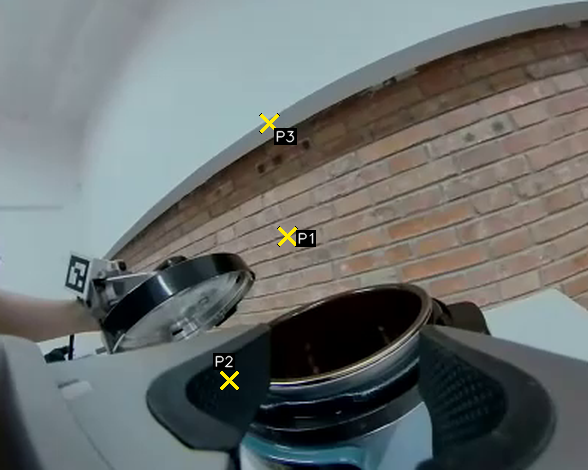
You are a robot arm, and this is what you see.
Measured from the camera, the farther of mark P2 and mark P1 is mark P1.
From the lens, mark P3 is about 60.8 centimeters away.
